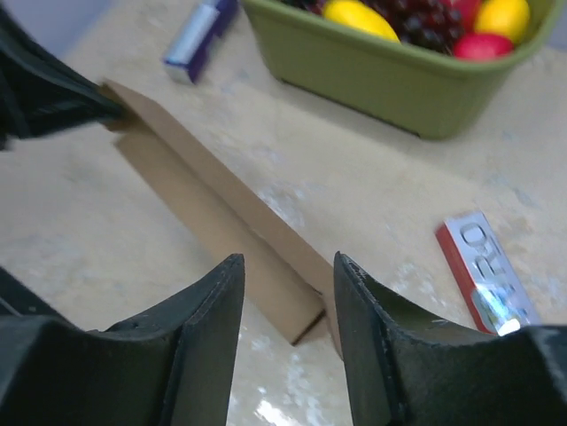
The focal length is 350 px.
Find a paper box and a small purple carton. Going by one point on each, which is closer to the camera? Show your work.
Paper box: at (221, 213), depth ~ 29.9 cm
Small purple carton: at (199, 31), depth ~ 57.8 cm
Compare the depths: 29.9 < 57.8
Answer: paper box
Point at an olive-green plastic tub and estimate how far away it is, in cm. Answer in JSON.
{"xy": [381, 80], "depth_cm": 41.6}
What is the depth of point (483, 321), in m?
0.382
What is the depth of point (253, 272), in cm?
28.5
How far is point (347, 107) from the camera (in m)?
0.532
